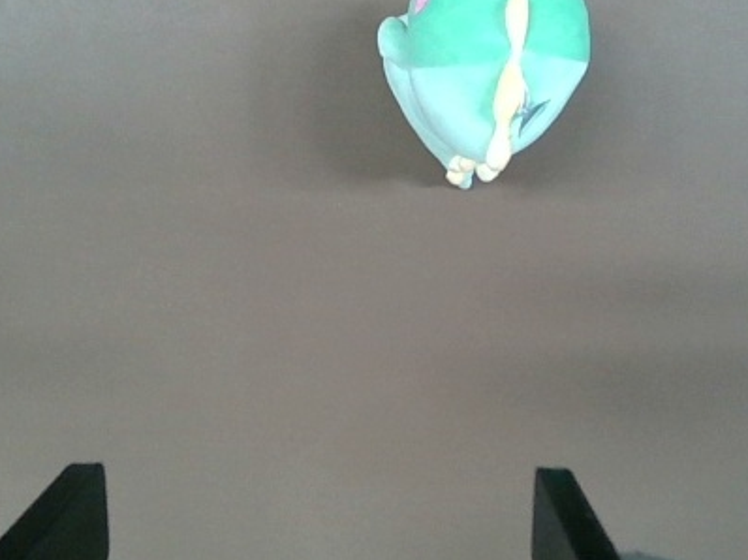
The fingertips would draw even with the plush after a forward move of 22.9 cm.
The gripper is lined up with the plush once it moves 7.2 cm right and 12.3 cm up.
